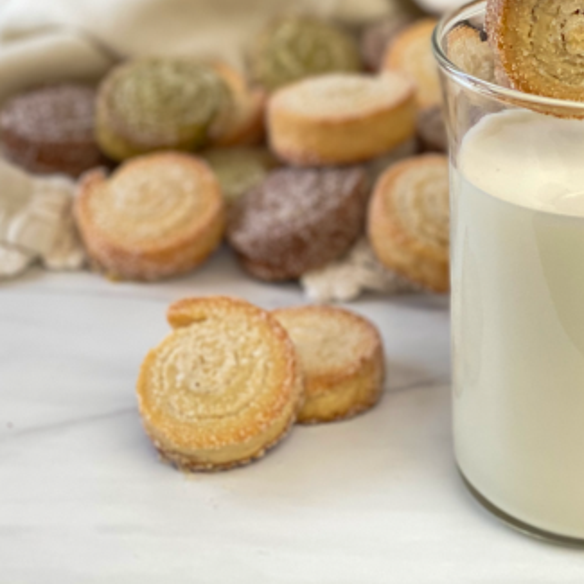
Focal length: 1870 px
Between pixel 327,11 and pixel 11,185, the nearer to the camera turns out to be pixel 11,185.
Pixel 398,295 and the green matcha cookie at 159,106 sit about 10.3cm from each other.
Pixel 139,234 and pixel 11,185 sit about 4.8cm from each other.
